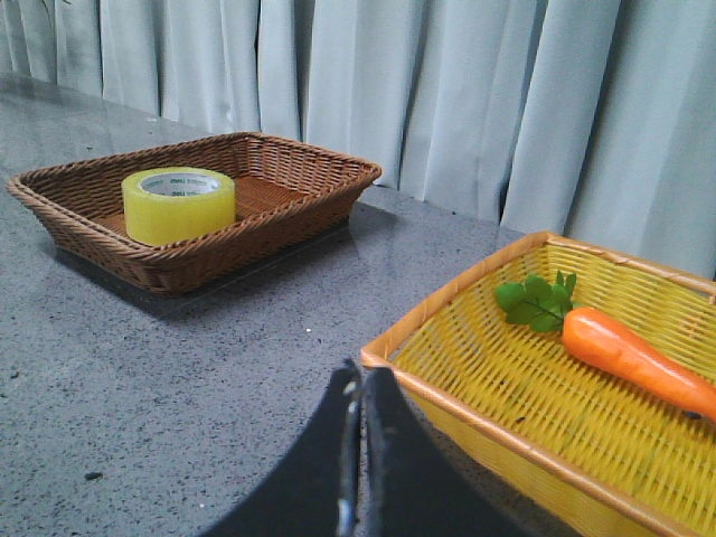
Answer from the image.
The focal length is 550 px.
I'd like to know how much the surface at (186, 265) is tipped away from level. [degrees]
58

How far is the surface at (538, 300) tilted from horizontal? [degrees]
74

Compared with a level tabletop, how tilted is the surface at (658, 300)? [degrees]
62

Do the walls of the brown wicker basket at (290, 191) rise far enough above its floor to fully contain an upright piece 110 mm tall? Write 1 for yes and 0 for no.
0

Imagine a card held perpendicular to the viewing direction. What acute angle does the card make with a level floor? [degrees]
62

